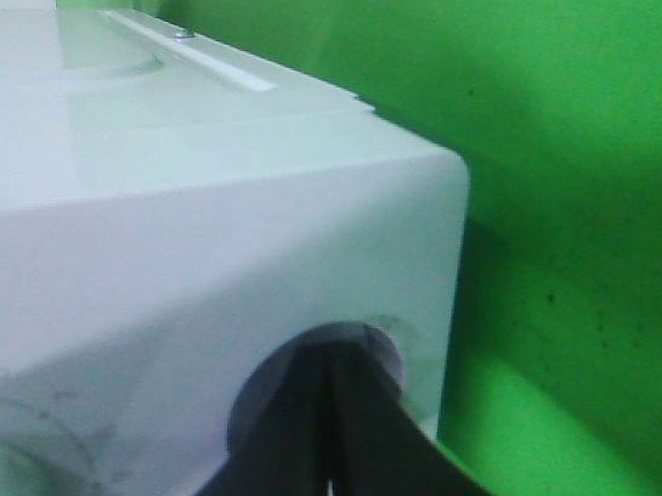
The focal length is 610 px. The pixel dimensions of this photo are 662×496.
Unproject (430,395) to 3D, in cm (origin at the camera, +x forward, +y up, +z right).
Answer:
(12.0, -2.9, 1.9)

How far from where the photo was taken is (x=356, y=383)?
9.8 cm

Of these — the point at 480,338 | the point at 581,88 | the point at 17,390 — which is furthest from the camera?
the point at 480,338

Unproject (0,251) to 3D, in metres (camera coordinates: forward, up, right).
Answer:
(0.071, 0.000, -0.039)

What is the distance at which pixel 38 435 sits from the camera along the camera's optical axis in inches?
3.23

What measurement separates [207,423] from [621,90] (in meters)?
0.082

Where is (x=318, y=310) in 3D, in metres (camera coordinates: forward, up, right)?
(0.098, -0.010, -0.002)

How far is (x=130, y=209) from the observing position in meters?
0.077

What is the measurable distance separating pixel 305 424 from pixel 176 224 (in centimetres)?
3.5

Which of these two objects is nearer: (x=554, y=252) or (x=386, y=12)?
(x=554, y=252)

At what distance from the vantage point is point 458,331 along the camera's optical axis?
13.7 cm

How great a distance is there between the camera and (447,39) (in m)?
0.129

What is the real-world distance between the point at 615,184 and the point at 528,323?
3.3 centimetres

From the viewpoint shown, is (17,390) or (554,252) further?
(554,252)

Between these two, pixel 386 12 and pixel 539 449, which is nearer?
pixel 539 449

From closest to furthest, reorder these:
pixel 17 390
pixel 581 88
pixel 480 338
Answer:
pixel 17 390
pixel 581 88
pixel 480 338

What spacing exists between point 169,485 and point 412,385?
0.153 feet

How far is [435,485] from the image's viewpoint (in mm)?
75

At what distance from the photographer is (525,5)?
0.359ft

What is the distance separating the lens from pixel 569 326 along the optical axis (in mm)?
110

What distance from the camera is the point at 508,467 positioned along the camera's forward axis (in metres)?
0.129

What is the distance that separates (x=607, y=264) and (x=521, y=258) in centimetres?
1.8

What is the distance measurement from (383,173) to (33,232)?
5.1cm
